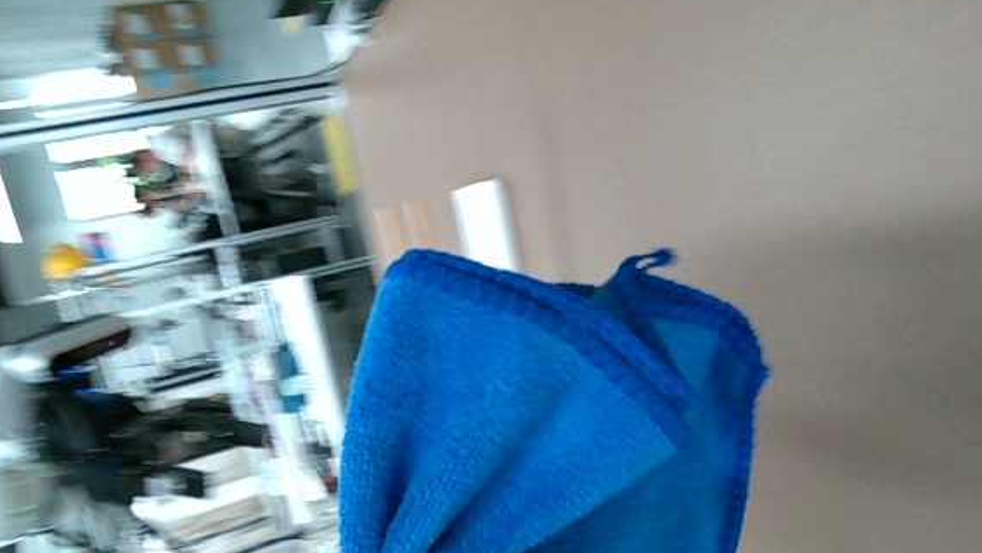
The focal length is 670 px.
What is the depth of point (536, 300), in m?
0.141
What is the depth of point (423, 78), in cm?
100.0
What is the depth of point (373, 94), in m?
1.213
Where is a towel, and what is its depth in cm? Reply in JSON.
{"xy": [542, 487], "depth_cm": 13.7}
